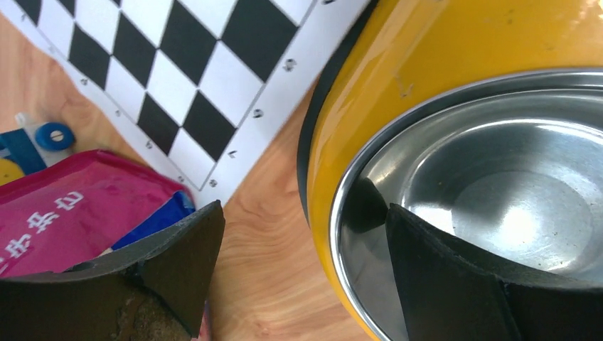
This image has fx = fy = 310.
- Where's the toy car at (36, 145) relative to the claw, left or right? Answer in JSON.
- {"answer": "left"}
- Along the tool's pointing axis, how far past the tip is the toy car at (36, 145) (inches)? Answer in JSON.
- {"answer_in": 4.7}
